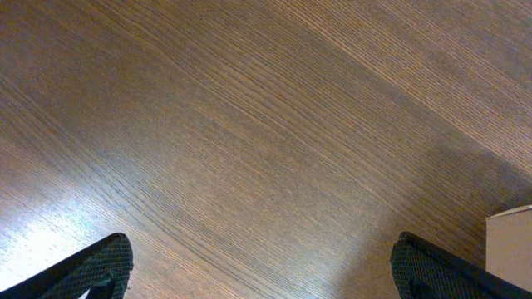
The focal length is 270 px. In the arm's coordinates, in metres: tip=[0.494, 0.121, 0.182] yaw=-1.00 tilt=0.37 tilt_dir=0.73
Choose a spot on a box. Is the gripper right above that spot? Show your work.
Box: at (509, 225)
Spot straight below the gripper: (277, 164)
Error right in the image ~ 0.210 m
Error up in the image ~ -0.045 m
Image right, in the arm's axes = (cos(yaw), sin(yaw)) = (cos(-1.00), sin(-1.00)) = (0.540, -0.841)
Image up, in the arm's axes = (-sin(yaw), cos(yaw)) = (0.841, 0.540)
Move = error right * image right + error up * image up = 0.210 * (0.540, -0.841) + (-0.045) * (0.841, 0.540) = (0.076, -0.201) m
Target = tip + move = (0.494, 0.121) + (0.076, -0.201) = (0.570, -0.080) m
Length of the move = sqrt(0.076**2 + (-0.201)**2) = 0.215 m
Lined up (within 0.02 m)? 0.215 >= 0.02, so no
